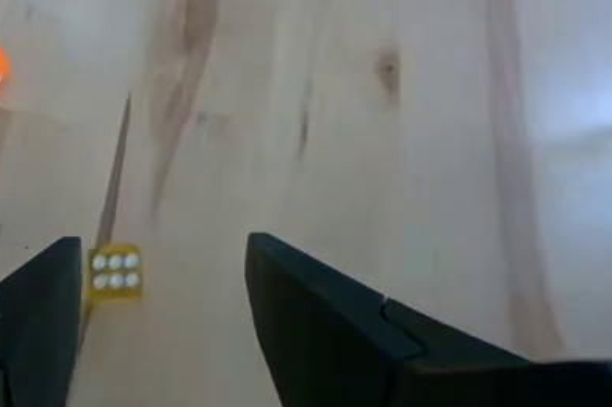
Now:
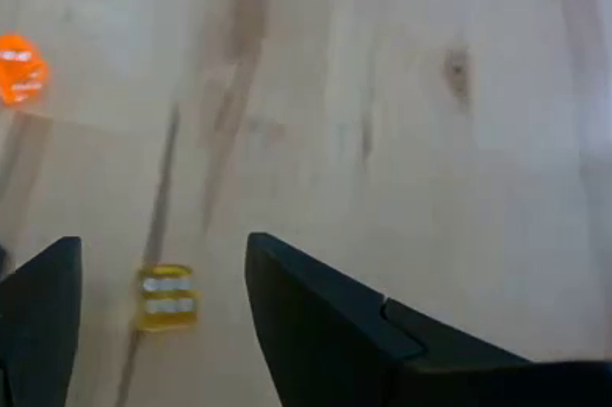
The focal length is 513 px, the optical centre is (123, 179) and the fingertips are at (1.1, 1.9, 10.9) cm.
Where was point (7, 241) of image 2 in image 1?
out of view
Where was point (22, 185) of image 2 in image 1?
out of view
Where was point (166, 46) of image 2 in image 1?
[121, 42]
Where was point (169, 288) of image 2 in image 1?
[117, 265]
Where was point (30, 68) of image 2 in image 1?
out of view
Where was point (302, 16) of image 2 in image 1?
[249, 16]
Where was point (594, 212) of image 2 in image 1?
[504, 200]
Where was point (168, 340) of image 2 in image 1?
[116, 313]
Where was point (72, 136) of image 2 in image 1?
[32, 127]
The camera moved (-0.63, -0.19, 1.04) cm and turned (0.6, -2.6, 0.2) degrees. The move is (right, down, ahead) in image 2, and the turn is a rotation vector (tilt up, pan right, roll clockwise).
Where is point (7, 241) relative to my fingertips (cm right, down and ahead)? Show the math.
Same point in image 1: out of view, so can't triangulate
Depth by eye ≈ 13.1 cm
Right of the camera = (x - centre x) * depth / focal length = (7 - 123) * 13.1 / 513 = -3.0 cm
Down from the camera = (y - centre y) * depth / focal length = (241 - 179) * 13.1 / 513 = 1.6 cm
From the fingertips = (right, down, depth) - fingertips = (-3.0, 1.6, 13.1) - (1.1, 1.9, 10.9) = (-4.1, -0.3, 2.2) cm
Is that point where the fingertips would close? no
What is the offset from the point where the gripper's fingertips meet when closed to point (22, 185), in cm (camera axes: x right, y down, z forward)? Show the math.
Same point in image 1: out of view, so can't triangulate
Depth by eye ≈ 13.7 cm
Right of the camera = (x - centre x) * depth / focal length = (22 - 123) * 13.7 / 513 = -2.7 cm
Down from the camera = (y - centre y) * depth / focal length = (185 - 179) * 13.7 / 513 = 0.2 cm
From the fingertips = (right, down, depth) - fingertips = (-2.7, 0.2, 13.7) - (1.1, 1.9, 10.9) = (-3.8, -1.7, 2.8) cm
Is that point where the fingertips would close? no
